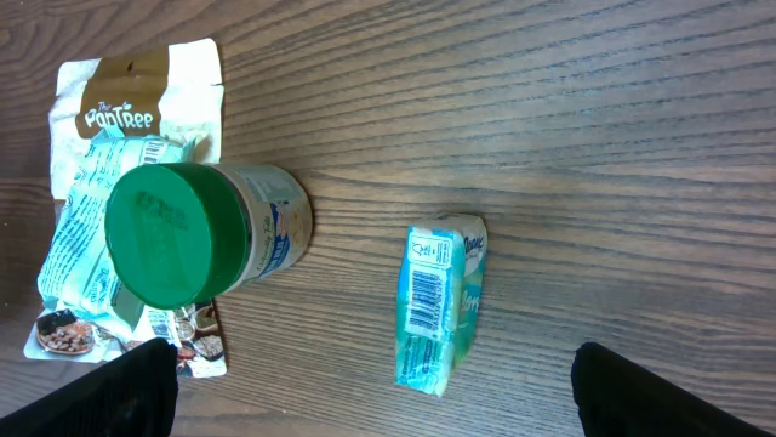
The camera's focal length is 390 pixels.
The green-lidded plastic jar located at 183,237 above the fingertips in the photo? yes
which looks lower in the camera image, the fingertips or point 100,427 point 100,427
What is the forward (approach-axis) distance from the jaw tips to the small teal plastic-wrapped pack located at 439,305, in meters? 0.063 m
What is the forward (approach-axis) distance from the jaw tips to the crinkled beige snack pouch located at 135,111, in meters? 0.196 m
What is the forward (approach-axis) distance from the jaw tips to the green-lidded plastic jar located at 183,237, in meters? 0.077 m
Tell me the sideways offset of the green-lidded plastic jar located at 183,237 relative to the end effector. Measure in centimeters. left by 8.7 cm
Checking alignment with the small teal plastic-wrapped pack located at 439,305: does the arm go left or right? right
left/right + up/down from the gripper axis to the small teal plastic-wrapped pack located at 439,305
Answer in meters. right by 0.023 m and down by 0.031 m
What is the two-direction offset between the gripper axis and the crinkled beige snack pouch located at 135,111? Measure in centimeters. left by 17.0 cm and up by 2.7 cm
